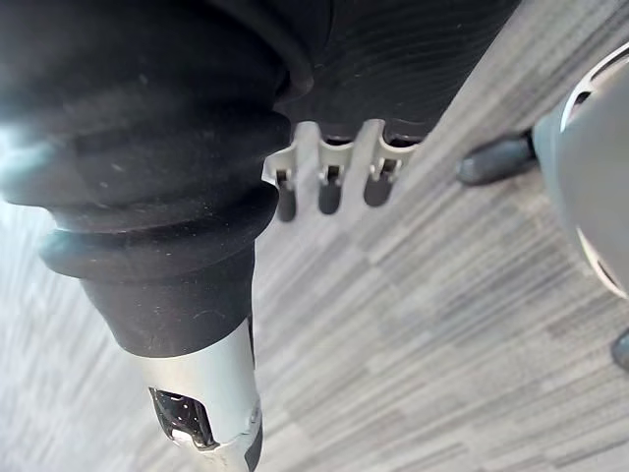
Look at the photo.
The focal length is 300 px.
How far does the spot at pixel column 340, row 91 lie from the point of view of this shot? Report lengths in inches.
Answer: 3.3 inches
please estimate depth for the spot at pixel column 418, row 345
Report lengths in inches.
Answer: 23.3 inches
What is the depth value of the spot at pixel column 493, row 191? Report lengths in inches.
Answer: 19.7 inches
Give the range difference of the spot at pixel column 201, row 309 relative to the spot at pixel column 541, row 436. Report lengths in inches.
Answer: -17.7 inches
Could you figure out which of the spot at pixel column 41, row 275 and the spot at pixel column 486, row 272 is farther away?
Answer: the spot at pixel column 41, row 275
